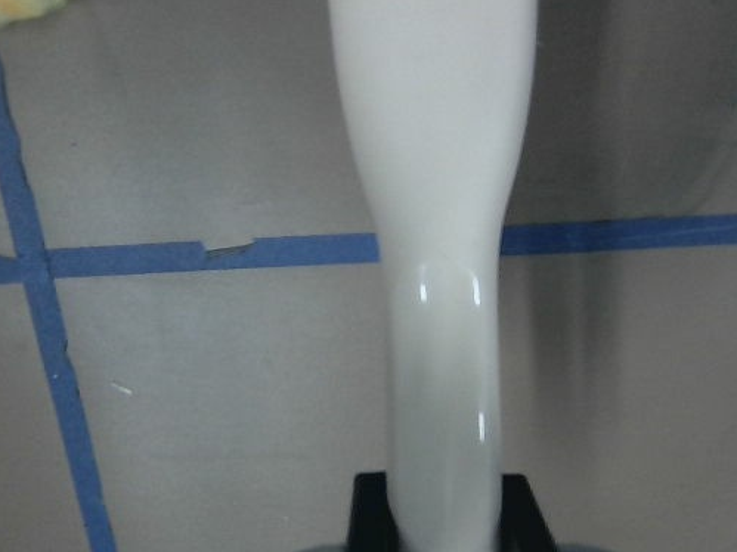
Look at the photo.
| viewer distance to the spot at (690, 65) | 19.0 cm |
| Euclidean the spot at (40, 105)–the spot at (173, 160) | 4.0 cm |
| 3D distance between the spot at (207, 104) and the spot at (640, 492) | 19.7 cm |
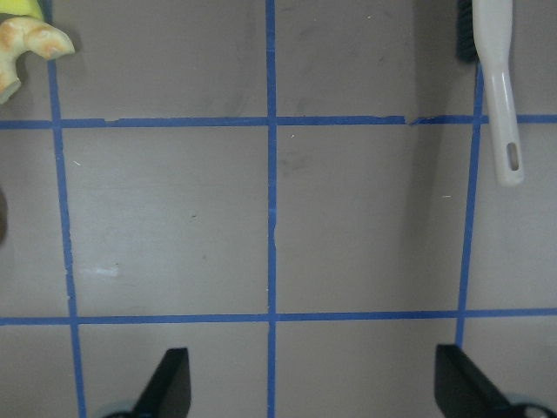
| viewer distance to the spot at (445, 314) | 50.7 cm |
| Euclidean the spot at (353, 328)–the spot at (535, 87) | 35.8 cm |
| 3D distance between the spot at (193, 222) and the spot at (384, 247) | 23.2 cm |
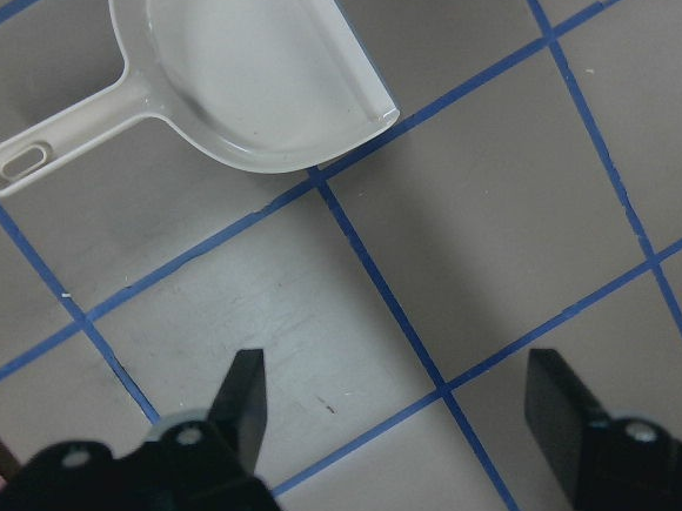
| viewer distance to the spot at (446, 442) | 51.7 cm |
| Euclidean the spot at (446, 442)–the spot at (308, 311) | 18.3 cm |
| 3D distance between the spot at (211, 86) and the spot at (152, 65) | 4.6 cm |
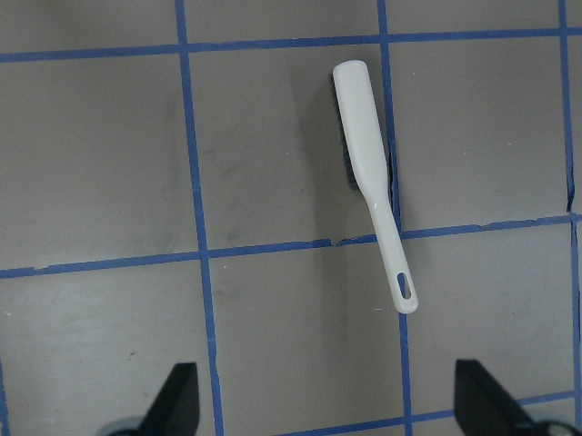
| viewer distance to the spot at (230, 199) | 49.6 cm |
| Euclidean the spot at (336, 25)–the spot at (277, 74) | 9.0 cm |
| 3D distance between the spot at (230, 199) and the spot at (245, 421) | 27.4 cm |
